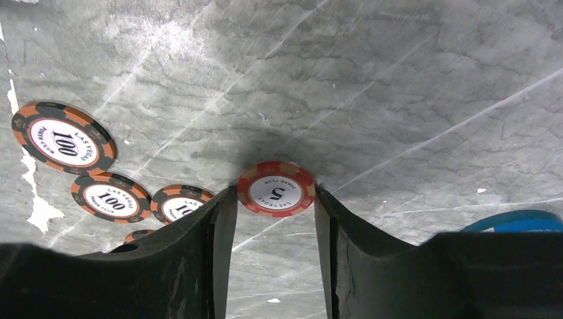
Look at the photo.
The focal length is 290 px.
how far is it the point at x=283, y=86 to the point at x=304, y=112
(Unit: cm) Approximately 1.5 centimeters.
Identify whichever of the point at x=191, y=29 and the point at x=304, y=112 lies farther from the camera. The point at x=304, y=112 sits farther back.
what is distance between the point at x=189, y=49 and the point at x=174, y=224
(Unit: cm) Just about 6.0 centimeters.
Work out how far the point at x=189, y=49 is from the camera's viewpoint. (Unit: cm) Depth: 10.0 centimeters.
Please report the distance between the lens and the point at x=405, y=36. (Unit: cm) The camera is 9.5 centimeters from the point at x=405, y=36.
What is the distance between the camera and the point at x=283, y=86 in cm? Roughly 10.9 centimeters.
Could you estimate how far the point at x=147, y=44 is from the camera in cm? Its depth is about 9.9 centimeters.
